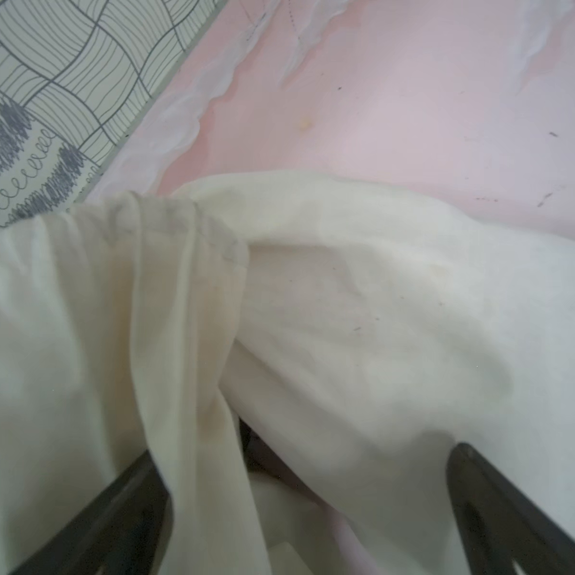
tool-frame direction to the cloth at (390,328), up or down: Up.
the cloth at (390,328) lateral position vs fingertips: Right by 2.8 centimeters.
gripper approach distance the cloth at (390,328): 3.0 centimeters.
